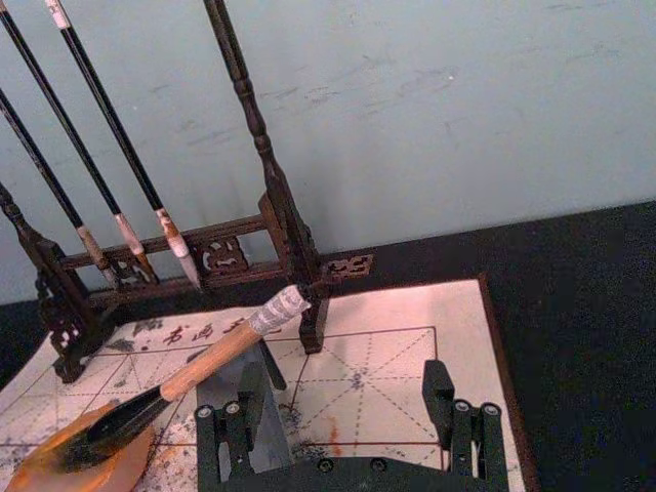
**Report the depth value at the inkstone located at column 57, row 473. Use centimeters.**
The camera is 27.1cm from the inkstone located at column 57, row 473.

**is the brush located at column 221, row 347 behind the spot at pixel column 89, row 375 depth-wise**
No

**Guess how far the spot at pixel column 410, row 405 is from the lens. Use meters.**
Maybe 0.255m.

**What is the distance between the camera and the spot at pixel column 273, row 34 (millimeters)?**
The camera is 357mm from the spot at pixel column 273, row 34.

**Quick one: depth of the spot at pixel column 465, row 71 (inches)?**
The camera is 13.6in from the spot at pixel column 465, row 71.

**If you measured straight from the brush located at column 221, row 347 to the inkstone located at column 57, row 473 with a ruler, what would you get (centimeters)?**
About 17.6cm.

